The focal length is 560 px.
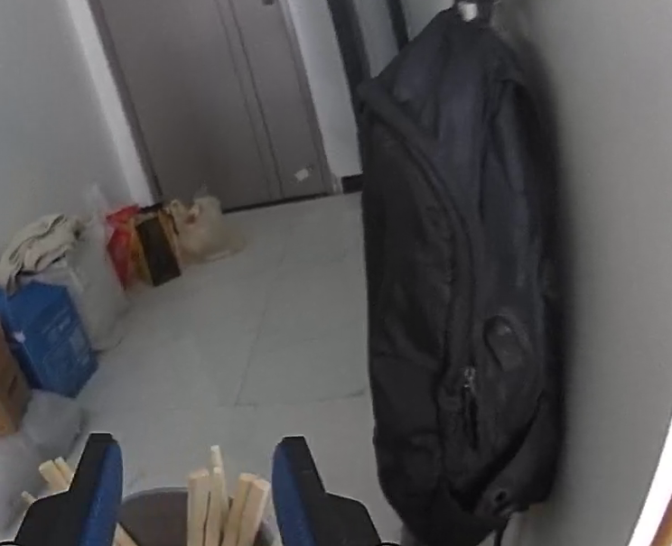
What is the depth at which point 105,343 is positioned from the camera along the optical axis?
1.558 metres

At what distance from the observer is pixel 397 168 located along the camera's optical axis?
36.6 cm

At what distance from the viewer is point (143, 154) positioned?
2.485m

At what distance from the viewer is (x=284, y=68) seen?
2297mm

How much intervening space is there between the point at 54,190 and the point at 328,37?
1282 millimetres

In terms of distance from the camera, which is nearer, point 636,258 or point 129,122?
point 636,258

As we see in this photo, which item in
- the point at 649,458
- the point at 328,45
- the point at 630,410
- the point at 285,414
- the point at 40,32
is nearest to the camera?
the point at 649,458

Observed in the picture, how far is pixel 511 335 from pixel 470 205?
100 millimetres

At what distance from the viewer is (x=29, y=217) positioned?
168.1 cm

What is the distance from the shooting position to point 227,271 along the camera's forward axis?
76.43 inches

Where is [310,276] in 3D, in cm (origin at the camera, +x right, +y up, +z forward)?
(-8.2, -1.2, 179.7)

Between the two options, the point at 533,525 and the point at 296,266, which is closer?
the point at 533,525

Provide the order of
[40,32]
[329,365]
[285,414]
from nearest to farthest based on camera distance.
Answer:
[285,414] < [329,365] < [40,32]

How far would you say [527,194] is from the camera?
0.359 m

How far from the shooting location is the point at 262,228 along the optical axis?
88.54 inches

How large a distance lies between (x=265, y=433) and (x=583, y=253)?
932 mm

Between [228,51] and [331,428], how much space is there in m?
1.776

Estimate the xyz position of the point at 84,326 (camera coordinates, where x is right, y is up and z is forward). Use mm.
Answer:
(-711, -150, 1466)

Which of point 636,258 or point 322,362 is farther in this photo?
point 322,362

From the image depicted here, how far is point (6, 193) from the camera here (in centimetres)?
157.1

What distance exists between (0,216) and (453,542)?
1638 mm

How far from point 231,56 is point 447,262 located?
220.5 centimetres

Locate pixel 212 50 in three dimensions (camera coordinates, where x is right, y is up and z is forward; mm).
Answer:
(-498, 983, 2273)
